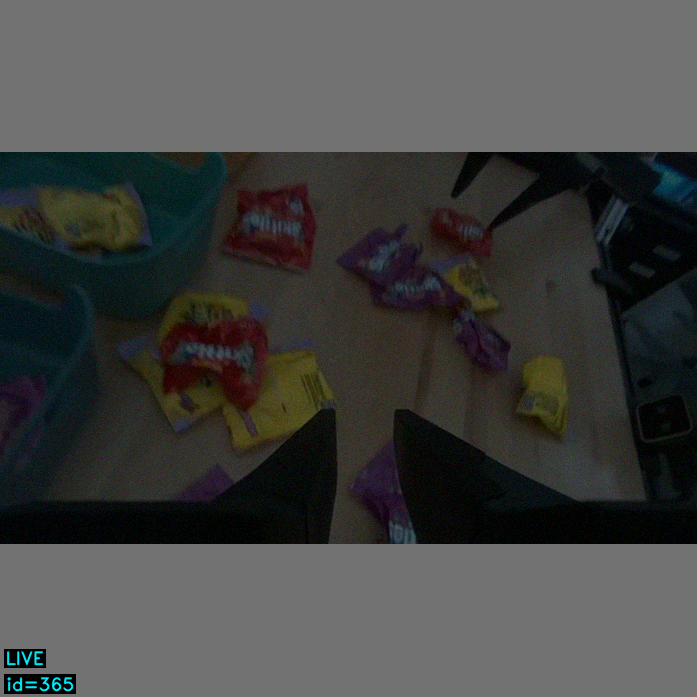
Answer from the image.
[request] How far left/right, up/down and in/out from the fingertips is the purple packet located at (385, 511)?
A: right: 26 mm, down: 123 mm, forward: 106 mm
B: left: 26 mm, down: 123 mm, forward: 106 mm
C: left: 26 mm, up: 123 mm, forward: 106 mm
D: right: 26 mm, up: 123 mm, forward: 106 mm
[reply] A: right: 26 mm, down: 123 mm, forward: 106 mm
